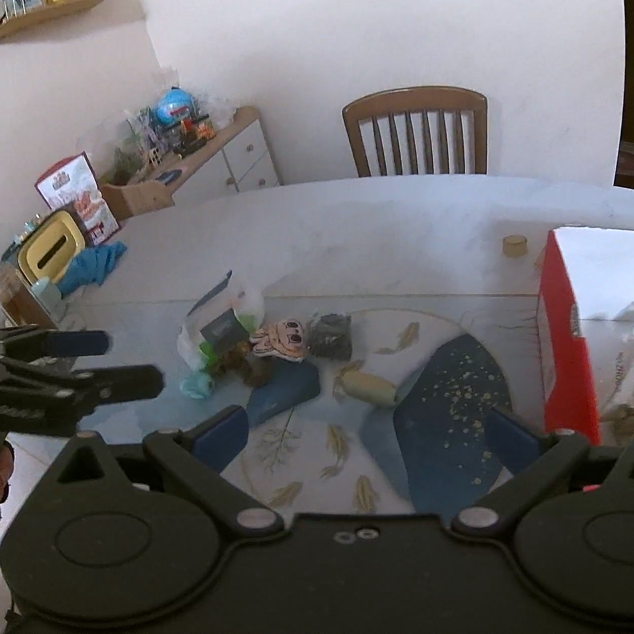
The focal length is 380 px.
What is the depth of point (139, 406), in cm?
37.0
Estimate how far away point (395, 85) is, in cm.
104.9
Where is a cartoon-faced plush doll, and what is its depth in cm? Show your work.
Pixel: (282, 339)
Edges: (253, 344), (304, 340)
Span in pixels = sqrt((304 - 253)**2 + (344 - 340)**2) = 51 px
Actual span ~ 5.3 cm
Depth = focal length * actual span / span in pixels = 380 * 5.3 / 51 = 39.5 cm
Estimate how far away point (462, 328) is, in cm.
37.0
